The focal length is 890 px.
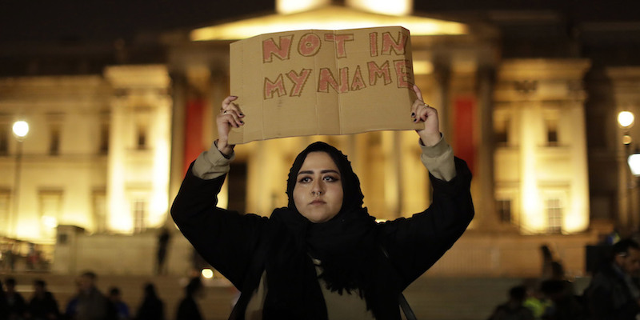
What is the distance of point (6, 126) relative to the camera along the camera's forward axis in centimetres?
4306

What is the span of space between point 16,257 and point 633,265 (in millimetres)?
27813

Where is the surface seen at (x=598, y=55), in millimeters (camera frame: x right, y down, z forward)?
(12600, -4732, 40438)

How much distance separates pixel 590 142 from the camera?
39438 mm

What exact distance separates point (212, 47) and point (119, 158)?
24.2ft

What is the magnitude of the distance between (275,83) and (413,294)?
61.7 feet

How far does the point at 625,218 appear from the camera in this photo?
123 feet

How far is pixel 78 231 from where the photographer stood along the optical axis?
3325 cm

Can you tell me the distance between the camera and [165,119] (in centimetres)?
3866

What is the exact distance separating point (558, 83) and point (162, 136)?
1706 cm

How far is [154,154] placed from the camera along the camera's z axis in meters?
38.6

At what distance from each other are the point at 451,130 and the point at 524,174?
504 centimetres

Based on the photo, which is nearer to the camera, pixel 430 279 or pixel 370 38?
pixel 370 38

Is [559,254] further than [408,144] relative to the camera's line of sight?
No

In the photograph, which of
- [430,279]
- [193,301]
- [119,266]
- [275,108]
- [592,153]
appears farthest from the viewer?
[592,153]

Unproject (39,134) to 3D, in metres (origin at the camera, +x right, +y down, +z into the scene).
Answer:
(-13.38, -1.20, 42.56)

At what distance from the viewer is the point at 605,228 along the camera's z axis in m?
35.6

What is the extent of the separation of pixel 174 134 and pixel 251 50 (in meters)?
31.2

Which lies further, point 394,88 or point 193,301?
point 193,301

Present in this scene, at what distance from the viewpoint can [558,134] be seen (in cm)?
3756

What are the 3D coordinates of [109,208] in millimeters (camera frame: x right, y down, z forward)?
(-8942, 2053, 37844)

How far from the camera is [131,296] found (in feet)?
77.4

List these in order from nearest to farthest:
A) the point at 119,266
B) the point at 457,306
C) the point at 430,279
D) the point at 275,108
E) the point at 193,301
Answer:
the point at 275,108
the point at 193,301
the point at 457,306
the point at 430,279
the point at 119,266
